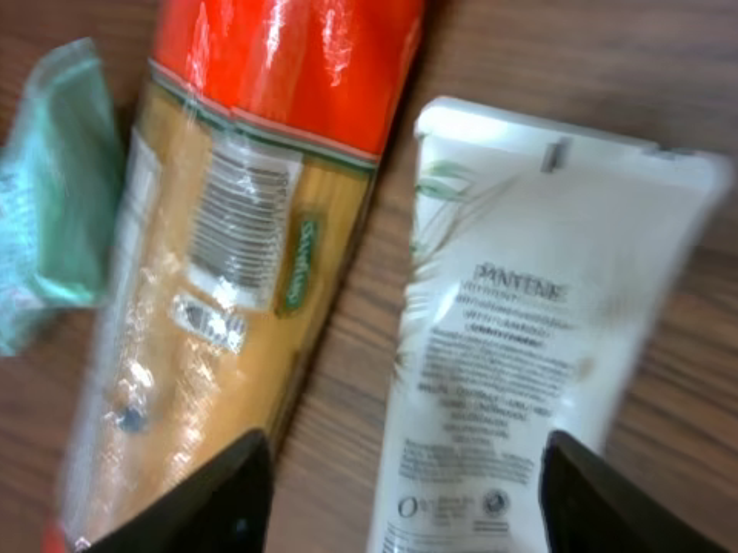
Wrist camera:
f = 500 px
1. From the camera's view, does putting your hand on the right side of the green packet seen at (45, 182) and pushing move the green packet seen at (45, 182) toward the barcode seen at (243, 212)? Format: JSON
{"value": "no"}
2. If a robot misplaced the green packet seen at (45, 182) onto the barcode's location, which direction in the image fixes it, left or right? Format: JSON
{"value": "left"}
